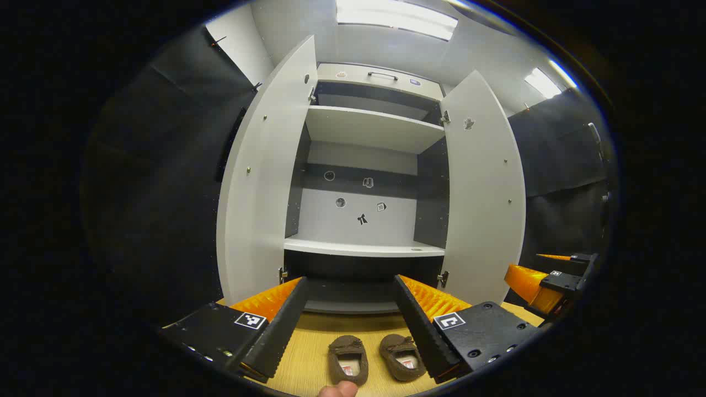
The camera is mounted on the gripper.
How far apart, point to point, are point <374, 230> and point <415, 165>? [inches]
13.5 in
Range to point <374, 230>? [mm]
652 mm
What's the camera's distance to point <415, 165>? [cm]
68.0 cm
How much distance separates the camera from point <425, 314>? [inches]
3.1 in
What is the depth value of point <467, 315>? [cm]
6.1 cm
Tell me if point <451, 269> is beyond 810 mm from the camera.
no
